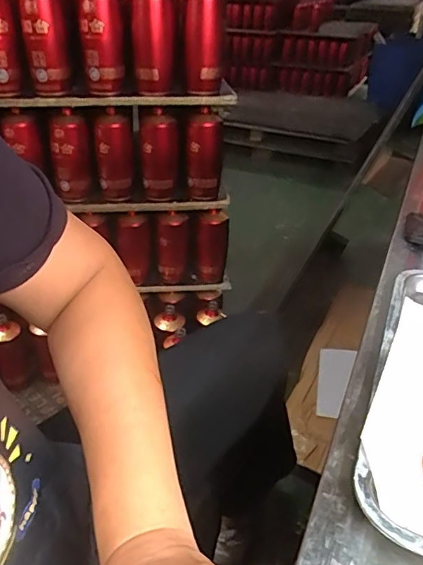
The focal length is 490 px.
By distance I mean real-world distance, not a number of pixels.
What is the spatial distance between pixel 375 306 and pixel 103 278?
1.008 feet

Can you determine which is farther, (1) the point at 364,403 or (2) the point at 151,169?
(2) the point at 151,169

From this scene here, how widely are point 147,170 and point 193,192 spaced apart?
11.4 centimetres

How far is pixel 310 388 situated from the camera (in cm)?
123.5

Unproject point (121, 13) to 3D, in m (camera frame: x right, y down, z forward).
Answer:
(-0.172, -0.508, 0.950)

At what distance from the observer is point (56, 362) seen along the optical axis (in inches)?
13.49

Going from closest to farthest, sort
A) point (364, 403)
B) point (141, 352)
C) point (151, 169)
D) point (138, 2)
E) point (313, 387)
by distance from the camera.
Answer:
point (141, 352)
point (364, 403)
point (138, 2)
point (151, 169)
point (313, 387)

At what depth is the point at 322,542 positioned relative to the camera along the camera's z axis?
0.303 metres

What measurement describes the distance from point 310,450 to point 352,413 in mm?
763

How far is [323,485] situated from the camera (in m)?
0.340

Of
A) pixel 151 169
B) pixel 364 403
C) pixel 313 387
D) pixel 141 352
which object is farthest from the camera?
pixel 313 387

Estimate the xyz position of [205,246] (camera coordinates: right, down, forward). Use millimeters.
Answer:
(-17, -88, 1217)

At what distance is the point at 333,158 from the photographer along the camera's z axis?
2808 millimetres

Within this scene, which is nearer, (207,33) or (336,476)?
(336,476)

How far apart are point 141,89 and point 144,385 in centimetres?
83.3

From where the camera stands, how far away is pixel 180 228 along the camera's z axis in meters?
1.177

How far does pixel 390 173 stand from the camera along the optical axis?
1.308 meters

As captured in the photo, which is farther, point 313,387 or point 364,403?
point 313,387

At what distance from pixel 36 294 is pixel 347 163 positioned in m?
2.596

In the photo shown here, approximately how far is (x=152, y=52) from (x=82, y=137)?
0.731ft

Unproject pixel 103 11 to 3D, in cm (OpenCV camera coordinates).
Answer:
(-20.6, -51.0, 94.4)

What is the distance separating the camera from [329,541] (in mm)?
304

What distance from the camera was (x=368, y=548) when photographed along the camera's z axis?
12.01 inches
